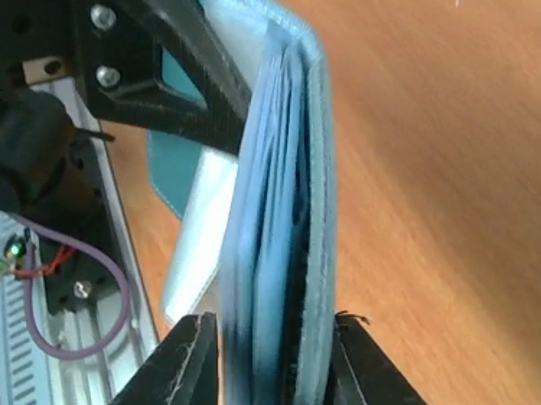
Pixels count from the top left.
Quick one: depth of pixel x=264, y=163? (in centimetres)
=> 9.2 cm
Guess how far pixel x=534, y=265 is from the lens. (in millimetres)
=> 402 mm
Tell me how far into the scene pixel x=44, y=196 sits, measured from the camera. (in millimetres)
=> 464 mm
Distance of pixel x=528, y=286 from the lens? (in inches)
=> 15.6 in
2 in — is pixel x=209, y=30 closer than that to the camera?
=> no
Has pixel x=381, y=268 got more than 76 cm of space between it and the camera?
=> no
